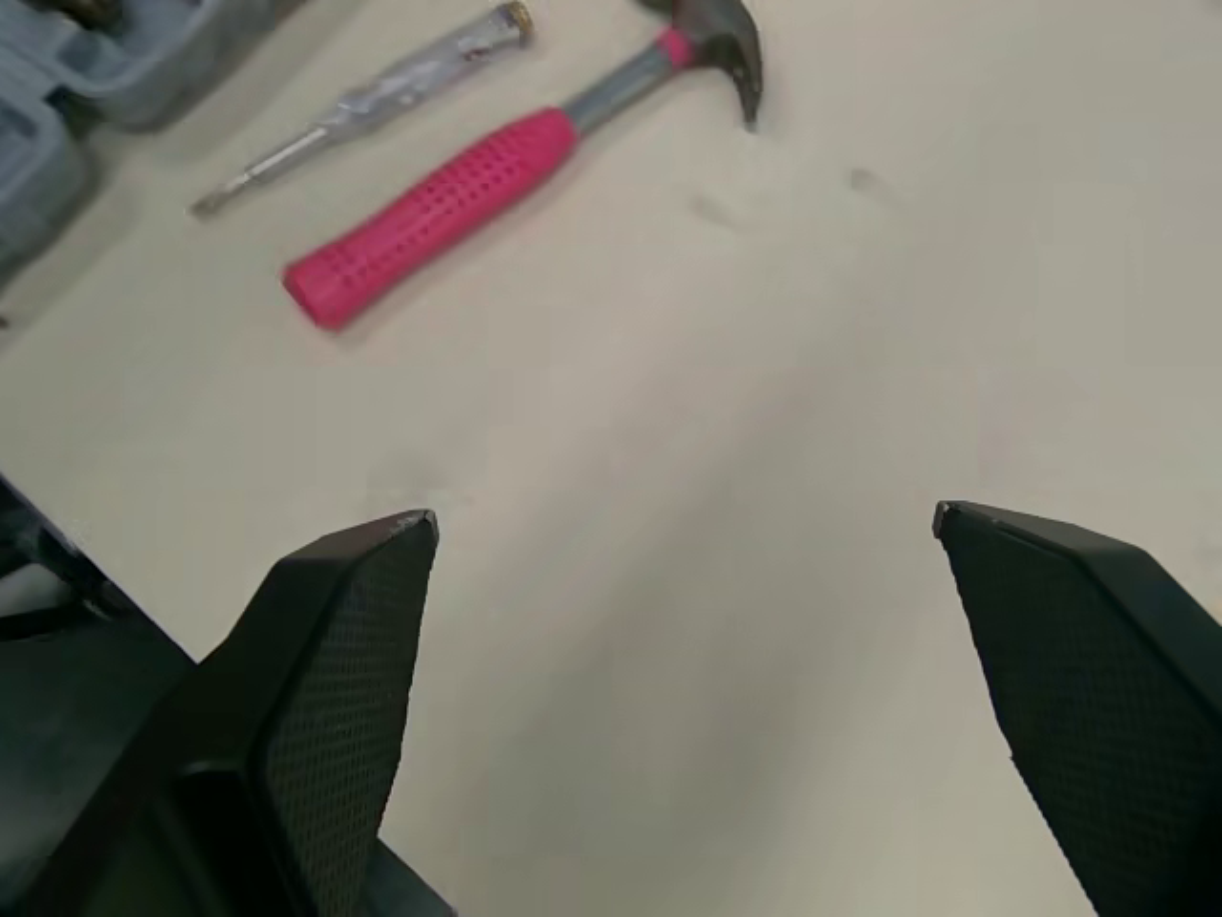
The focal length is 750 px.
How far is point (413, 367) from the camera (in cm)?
23.6
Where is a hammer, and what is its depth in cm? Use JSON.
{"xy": [337, 281], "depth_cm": 22.6}
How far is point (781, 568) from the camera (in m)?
0.21
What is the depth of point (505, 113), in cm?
26.4
